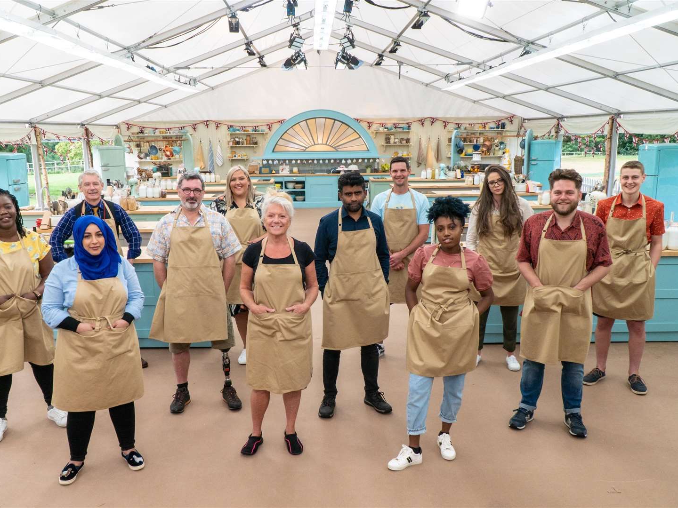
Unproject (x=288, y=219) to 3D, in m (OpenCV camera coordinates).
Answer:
(-0.26, -0.18, 2.64)

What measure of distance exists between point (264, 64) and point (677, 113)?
8749 millimetres

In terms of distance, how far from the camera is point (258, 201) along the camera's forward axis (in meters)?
3.94

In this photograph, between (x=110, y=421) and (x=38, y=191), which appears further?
(x=38, y=191)

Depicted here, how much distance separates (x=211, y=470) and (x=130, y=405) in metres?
0.54

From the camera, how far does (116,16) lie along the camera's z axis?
668cm

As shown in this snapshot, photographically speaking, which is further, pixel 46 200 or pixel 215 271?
pixel 46 200

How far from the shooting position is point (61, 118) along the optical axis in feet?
35.4

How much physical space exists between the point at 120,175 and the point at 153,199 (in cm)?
321

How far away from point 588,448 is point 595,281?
0.94 m

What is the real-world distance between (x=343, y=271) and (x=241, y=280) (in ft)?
2.19

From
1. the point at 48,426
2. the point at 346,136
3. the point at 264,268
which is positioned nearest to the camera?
the point at 264,268

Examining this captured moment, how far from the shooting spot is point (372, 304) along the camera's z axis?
3061mm

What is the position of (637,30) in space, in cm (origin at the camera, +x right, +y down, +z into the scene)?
(310, -233, 543)

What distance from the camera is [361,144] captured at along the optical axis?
14.6 m

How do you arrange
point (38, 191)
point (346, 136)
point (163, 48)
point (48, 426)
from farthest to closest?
point (346, 136), point (38, 191), point (163, 48), point (48, 426)

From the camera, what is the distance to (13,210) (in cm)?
280

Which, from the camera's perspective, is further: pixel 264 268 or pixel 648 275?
pixel 648 275

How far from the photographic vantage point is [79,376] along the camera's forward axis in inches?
94.1

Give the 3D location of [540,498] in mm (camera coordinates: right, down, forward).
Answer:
(960, 1170, 2477)

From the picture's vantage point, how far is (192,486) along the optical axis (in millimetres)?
2532

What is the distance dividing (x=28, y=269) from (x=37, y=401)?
1.10 metres

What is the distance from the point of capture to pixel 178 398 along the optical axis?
330cm
